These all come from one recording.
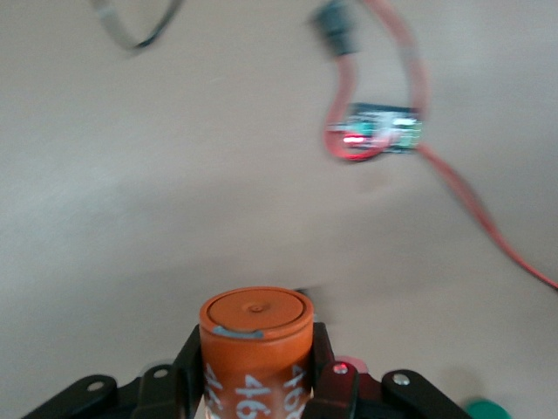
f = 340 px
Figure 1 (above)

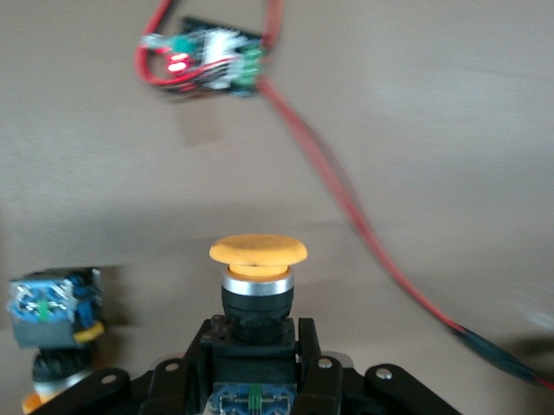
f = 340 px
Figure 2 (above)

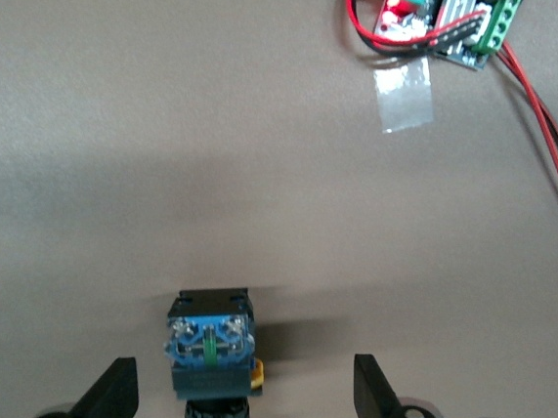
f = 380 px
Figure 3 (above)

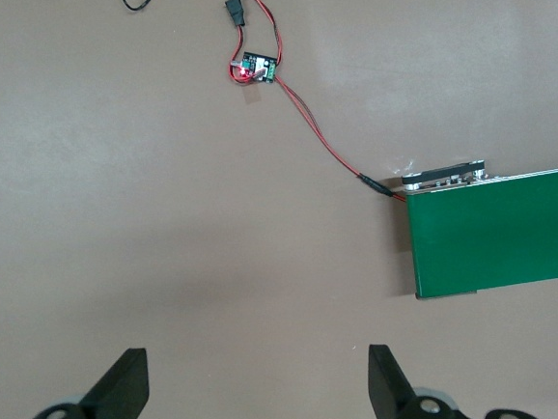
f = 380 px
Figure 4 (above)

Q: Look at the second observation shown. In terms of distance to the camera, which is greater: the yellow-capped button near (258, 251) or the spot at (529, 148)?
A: It would be the spot at (529, 148).
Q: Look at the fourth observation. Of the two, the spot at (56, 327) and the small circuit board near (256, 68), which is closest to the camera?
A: The small circuit board near (256, 68) is nearer.
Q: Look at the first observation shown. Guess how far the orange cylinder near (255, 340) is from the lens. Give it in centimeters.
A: About 11.3 cm from the camera.
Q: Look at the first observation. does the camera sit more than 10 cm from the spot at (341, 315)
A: Yep
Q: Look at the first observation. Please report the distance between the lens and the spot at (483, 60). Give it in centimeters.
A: 25.6 cm.
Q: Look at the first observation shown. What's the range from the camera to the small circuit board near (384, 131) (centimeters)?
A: Maybe 25.5 cm.
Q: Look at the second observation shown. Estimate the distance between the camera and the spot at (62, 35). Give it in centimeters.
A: Estimated at 19.1 cm.
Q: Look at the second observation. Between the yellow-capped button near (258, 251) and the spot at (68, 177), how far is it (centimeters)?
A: Around 14.1 cm.
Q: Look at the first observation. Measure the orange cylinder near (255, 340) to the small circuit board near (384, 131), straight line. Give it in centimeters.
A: That's roughly 19.6 cm.
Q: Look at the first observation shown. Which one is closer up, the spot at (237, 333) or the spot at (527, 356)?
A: I'd say the spot at (237, 333).
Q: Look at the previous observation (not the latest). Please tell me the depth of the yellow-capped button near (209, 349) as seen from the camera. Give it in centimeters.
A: Approximately 15.4 cm.
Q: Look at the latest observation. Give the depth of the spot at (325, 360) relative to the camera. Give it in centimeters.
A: About 61.9 cm.
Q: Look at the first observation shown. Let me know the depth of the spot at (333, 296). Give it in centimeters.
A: Depth: 29.5 cm.
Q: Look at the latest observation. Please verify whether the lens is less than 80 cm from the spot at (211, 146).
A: Yep
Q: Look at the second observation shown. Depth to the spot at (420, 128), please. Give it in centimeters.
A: Maybe 19.4 cm.
